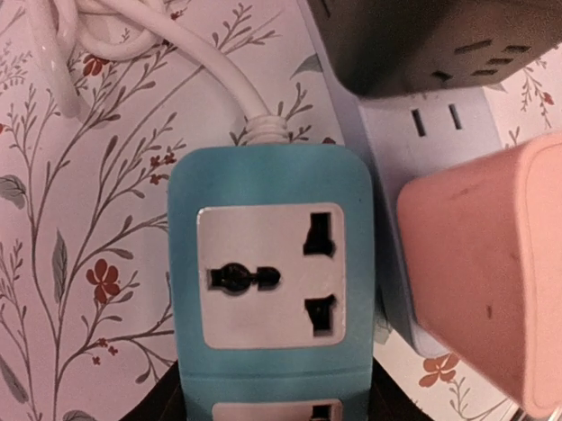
Is the gap between the camera and the surface at 57,280 smaller than 18 cm? Write 1 for yes and 0 for no.
Answer: 1
For my depth test, please say which of the surface at 460,384 and the surface at 298,191 is the farther object.
Answer: surface at 460,384
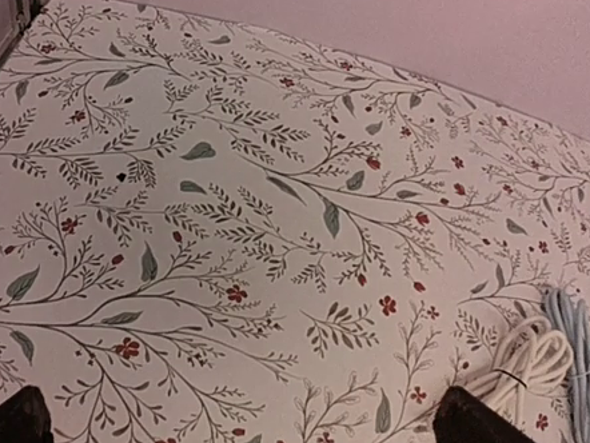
Is the gap between the camera and the surface at 466,202 smaller than 60 cm? Write 1 for yes and 0 for no.
Answer: 1
For my depth test, please say which of the surface at 10,416 and the surface at 235,152 is the farther object.
Answer: surface at 235,152
